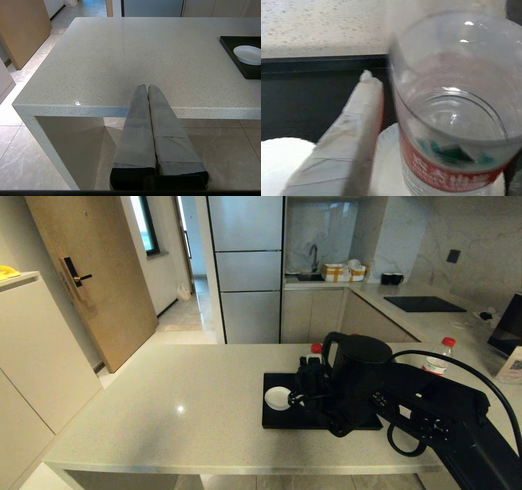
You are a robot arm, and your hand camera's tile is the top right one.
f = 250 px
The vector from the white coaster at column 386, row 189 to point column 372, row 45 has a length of fifteen centimetres.
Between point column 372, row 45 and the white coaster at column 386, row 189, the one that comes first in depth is the white coaster at column 386, row 189.
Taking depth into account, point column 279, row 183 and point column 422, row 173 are twelve centimetres apart.
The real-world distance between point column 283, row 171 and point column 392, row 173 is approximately eight centimetres.
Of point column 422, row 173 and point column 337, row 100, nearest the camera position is point column 422, row 173.
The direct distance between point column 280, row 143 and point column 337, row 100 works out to six centimetres.
